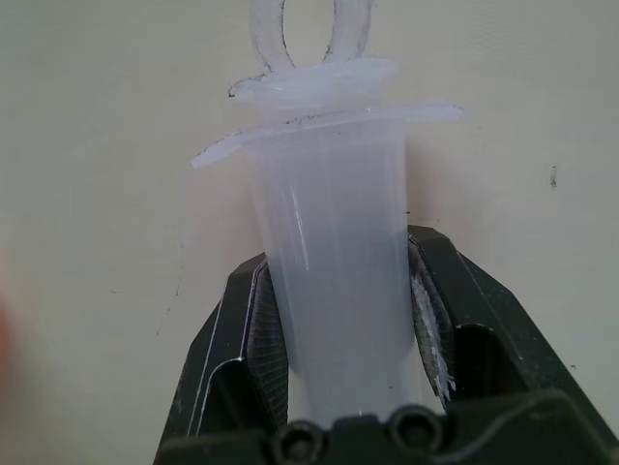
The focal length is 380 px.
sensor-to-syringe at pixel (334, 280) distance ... 3.1 inches
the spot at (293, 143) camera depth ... 2.9 inches
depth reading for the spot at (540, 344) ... 2.4 inches
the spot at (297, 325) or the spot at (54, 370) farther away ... the spot at (54, 370)
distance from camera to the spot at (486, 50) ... 3.8 inches
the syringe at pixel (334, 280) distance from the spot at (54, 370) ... 4.6 inches
